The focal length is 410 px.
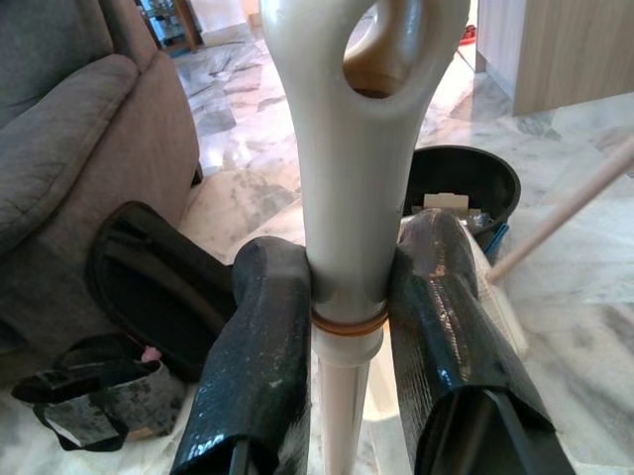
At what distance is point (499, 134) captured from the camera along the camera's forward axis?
1.331m

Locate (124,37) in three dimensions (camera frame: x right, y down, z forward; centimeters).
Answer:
(-52.7, -52.8, 108.2)

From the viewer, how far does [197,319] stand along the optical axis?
852mm

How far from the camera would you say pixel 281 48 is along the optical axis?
6.2 centimetres

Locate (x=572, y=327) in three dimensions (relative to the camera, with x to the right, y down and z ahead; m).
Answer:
(0.513, 0.190, 0.825)

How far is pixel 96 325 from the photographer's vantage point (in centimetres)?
81.2

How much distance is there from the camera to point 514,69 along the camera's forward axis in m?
1.297

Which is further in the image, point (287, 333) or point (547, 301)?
point (547, 301)

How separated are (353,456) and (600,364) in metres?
0.803

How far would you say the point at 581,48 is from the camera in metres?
1.229

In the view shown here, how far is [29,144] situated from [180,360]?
0.512 metres

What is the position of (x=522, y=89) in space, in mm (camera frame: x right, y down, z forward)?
(654, -470, 1314)

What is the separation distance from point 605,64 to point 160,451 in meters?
1.619

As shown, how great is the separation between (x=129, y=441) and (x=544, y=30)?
4.980 ft

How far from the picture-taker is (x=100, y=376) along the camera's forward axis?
788mm

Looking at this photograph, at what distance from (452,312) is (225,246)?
3.962 ft

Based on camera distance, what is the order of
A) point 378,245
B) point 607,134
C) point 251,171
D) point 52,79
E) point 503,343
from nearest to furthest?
point 503,343
point 378,245
point 52,79
point 607,134
point 251,171

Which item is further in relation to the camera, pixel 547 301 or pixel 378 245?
pixel 547 301

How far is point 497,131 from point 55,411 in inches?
55.23

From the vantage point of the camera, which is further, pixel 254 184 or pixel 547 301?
pixel 254 184

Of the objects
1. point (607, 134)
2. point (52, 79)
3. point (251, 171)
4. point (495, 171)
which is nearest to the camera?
point (495, 171)

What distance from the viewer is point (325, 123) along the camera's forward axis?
0.215ft

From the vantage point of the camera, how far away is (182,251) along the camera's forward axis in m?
0.884
